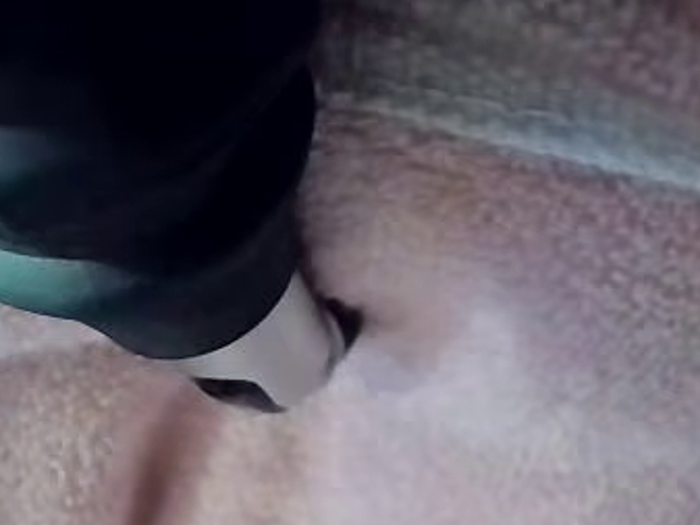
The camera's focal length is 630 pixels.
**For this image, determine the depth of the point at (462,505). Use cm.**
11.2

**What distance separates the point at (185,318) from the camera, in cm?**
6.7

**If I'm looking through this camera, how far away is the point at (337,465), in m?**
0.113

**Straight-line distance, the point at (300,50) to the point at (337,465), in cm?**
7.9

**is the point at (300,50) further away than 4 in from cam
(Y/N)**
N

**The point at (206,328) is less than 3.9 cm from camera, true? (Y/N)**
N

